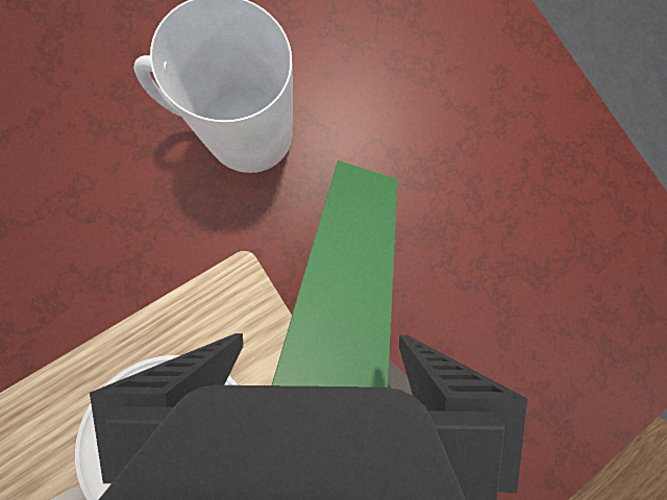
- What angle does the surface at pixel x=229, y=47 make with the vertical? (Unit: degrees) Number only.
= 2
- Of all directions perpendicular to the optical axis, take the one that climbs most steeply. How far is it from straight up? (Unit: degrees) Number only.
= 82
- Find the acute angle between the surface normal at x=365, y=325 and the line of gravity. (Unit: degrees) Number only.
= 33
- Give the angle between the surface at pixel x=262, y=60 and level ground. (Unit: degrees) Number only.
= 88
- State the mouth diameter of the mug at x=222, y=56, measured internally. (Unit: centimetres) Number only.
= 9.2
